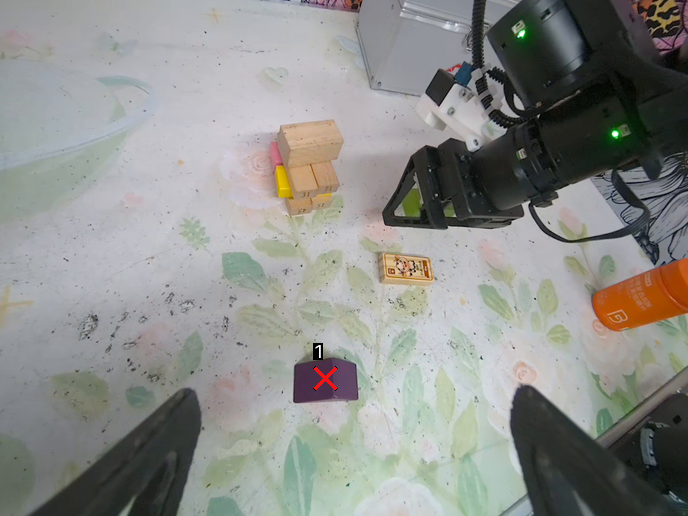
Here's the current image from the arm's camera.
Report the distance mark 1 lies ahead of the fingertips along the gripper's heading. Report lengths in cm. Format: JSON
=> {"result_cm": 12.4}
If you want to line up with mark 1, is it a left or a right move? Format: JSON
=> {"result": "left"}
